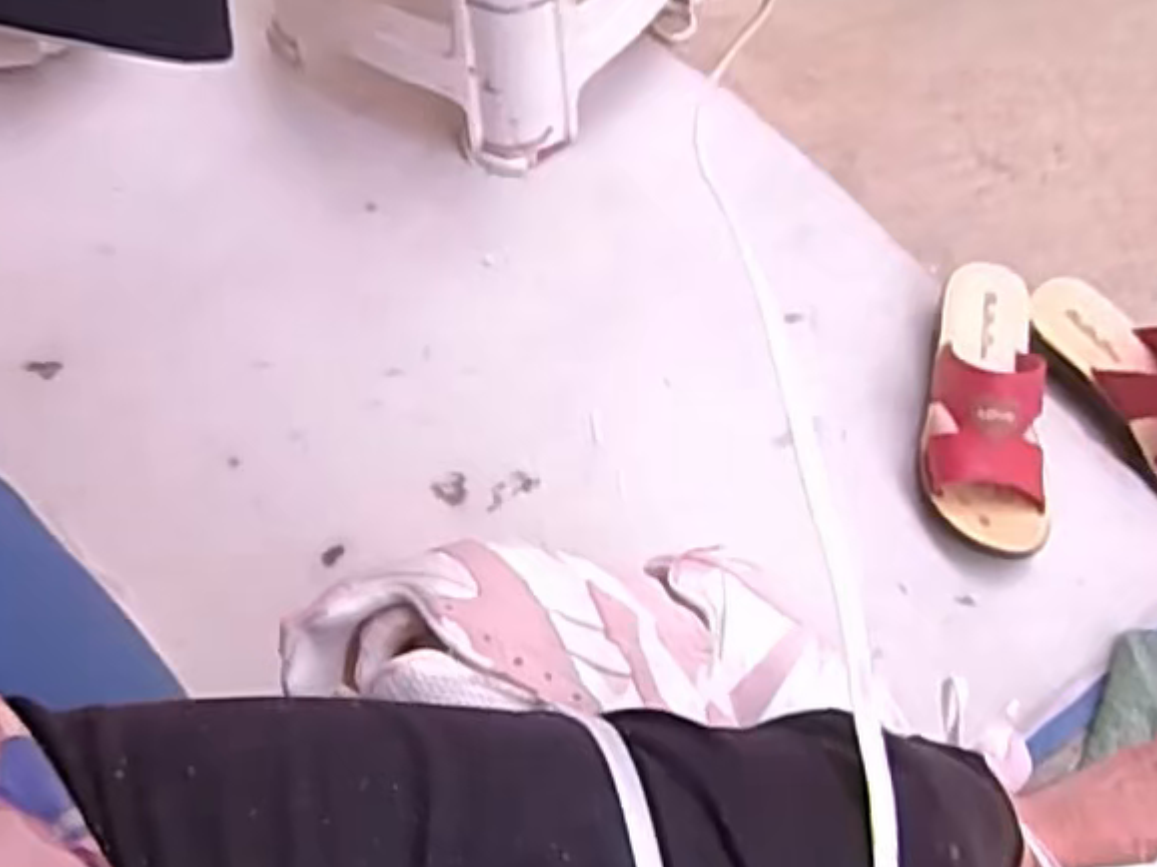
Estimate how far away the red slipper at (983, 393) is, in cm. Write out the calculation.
Opposite edges: (978, 262), (985, 551)
True size parallel to the image plane ≈ 20.6 cm
Size in the image = √((985 − 978)² + (551 − 262)²) = 289 px
Focal length ≈ 1180 px
Depth = focal length × true size ÷ size in the image = 1180 × 20.6 ÷ 289 = 84.1 cm
